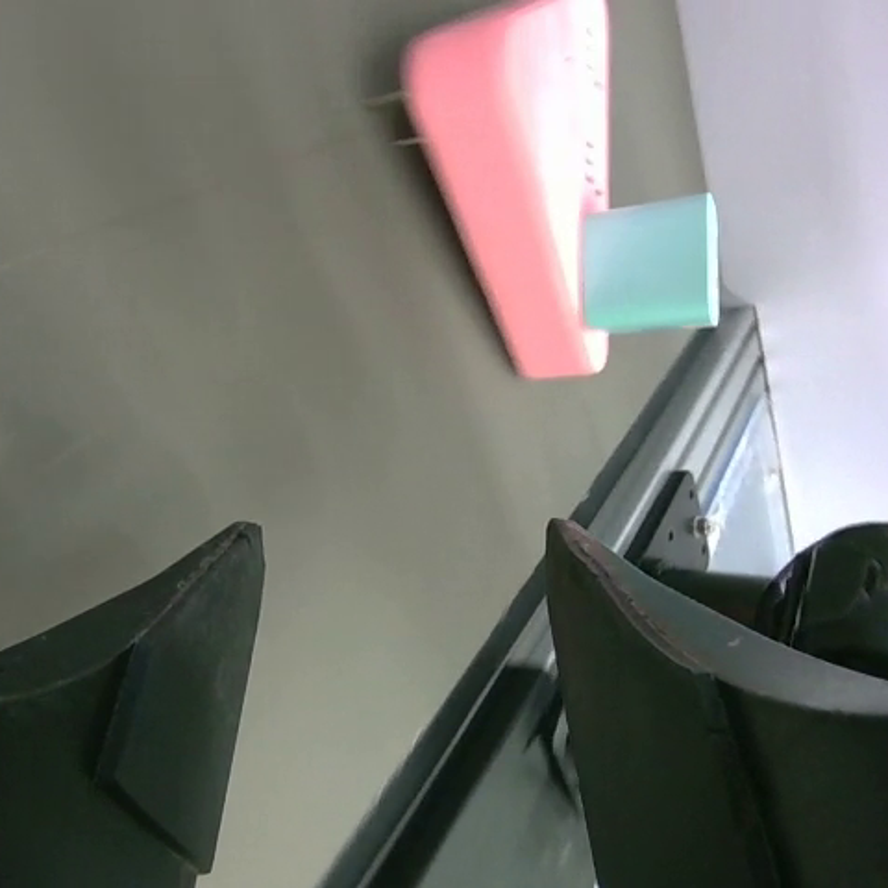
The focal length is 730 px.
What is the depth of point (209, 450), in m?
0.178
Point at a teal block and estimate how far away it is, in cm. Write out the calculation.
Pixel: (652, 254)
Edges: (586, 265), (717, 262)
Size in pixels = sqrt((717 - 586)**2 + (265 - 262)**2) = 131 px
Actual size ~ 4.2 cm
Distance = focal length * actual size / size in pixels = 730 * 4.2 / 131 = 23.4 cm
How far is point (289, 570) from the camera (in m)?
0.199
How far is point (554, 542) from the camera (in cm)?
14.0
